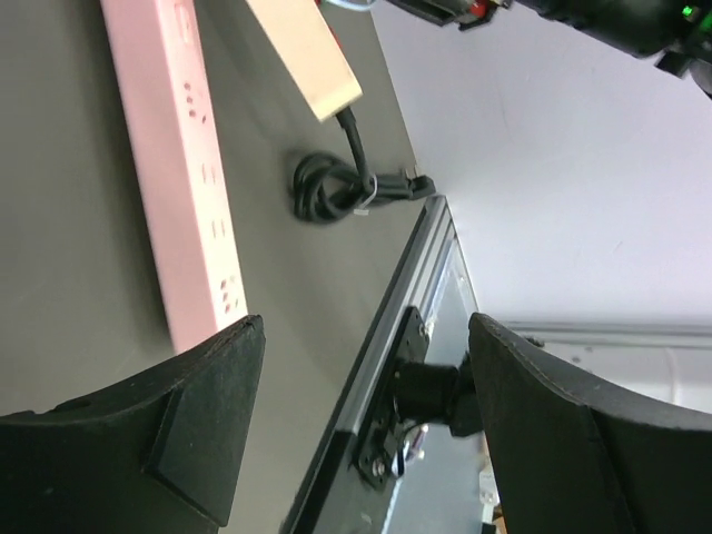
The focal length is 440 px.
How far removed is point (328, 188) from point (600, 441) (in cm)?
32.7

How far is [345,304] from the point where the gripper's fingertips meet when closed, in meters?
0.250

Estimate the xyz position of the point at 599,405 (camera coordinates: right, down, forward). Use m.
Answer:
(0.040, 0.023, 0.073)

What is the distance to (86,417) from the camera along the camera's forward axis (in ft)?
0.208

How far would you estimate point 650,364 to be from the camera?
66.2 centimetres

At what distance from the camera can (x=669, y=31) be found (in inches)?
9.50

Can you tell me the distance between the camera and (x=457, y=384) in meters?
0.415

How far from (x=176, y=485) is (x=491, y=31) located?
54.1 centimetres

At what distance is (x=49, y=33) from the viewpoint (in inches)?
7.33

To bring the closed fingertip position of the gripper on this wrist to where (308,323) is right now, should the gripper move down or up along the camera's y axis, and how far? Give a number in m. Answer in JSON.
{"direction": "down", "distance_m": 0.025}

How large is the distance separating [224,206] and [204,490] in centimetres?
16.4

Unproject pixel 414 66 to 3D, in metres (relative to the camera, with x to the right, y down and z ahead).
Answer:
(0.065, -0.249, 0.535)

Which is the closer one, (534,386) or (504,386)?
(534,386)

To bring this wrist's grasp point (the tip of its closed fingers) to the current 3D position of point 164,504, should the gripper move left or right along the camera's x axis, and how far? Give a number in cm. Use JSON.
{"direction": "left", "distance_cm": 3.7}

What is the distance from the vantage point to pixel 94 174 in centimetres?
20.1

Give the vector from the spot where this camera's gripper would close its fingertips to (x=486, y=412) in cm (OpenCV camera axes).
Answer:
(3.5, 2.3, -2.4)

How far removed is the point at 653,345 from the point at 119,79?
30.53 inches

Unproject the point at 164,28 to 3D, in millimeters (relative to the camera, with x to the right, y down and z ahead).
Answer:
(-89, -108, 194)

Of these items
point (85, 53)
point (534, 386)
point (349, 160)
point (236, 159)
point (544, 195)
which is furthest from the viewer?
point (544, 195)

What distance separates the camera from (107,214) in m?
0.206

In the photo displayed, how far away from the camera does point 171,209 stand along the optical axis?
20.7 centimetres

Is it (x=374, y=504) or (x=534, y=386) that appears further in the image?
(x=374, y=504)

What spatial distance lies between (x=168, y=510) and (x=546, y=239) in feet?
2.161

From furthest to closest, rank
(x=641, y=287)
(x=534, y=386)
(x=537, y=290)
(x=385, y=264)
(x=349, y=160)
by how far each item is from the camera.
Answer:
(x=537, y=290), (x=641, y=287), (x=385, y=264), (x=349, y=160), (x=534, y=386)

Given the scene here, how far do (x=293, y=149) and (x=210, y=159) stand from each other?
0.123 metres

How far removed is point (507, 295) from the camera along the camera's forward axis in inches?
29.83

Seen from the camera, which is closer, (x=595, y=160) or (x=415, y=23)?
(x=415, y=23)
